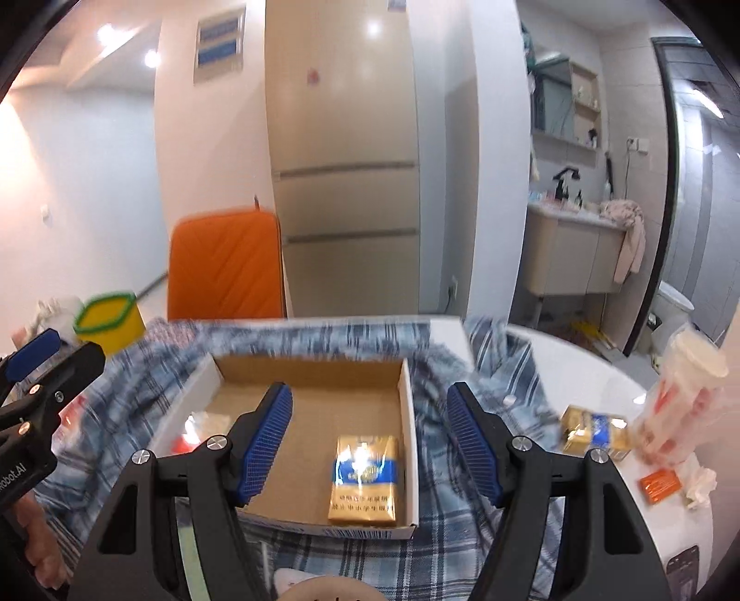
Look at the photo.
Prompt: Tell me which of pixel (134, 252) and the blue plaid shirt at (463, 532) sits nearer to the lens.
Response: The blue plaid shirt at (463, 532).

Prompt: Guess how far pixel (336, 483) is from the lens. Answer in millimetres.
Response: 198 mm.

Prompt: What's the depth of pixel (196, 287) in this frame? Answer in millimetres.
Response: 570 mm.

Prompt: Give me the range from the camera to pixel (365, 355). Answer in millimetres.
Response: 372 mm.

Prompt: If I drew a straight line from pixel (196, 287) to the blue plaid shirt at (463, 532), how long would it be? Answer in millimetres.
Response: 664 mm.

